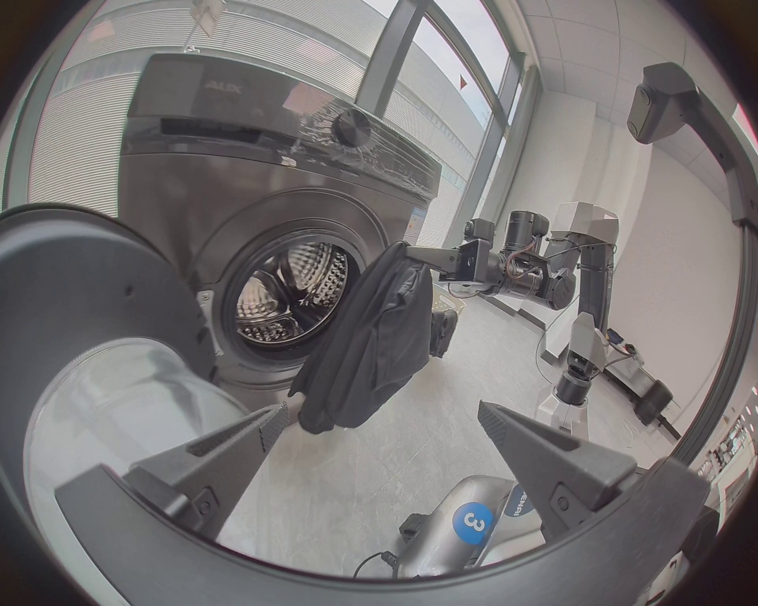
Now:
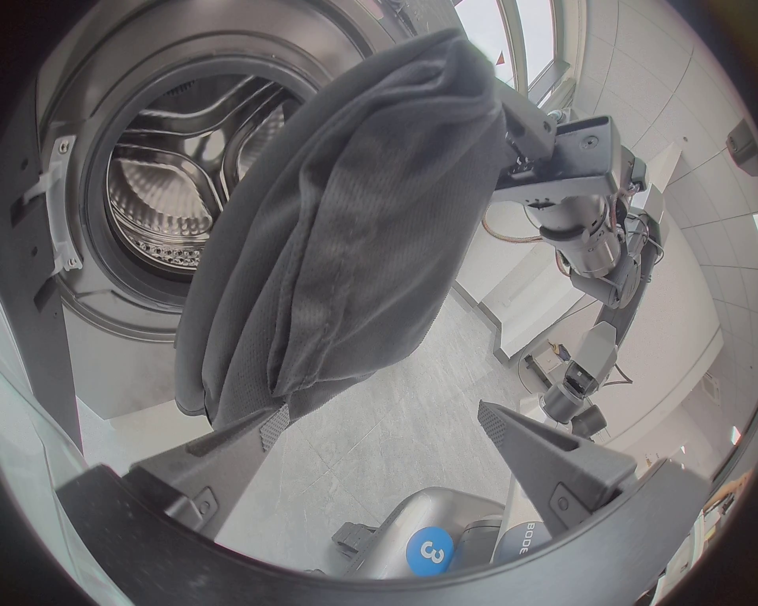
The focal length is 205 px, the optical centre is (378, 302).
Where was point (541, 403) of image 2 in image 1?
[554, 391]
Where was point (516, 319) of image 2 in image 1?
[557, 318]
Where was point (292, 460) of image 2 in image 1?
[364, 470]
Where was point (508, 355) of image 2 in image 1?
[556, 355]
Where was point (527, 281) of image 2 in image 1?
hidden
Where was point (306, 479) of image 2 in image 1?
[376, 484]
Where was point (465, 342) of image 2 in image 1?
[508, 353]
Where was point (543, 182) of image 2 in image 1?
[446, 281]
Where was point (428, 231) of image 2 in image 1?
[394, 326]
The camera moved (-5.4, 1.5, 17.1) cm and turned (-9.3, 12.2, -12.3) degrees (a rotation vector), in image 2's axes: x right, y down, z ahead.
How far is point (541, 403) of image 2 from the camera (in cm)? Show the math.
Same point in image 1: (554, 391)
Lens distortion: too large to triangulate
Depth by eye ≈ 35.4 cm
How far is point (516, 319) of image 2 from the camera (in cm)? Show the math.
Same point in image 1: (557, 318)
Lens distortion: too large to triangulate
Depth by eye ≈ 200.9 cm
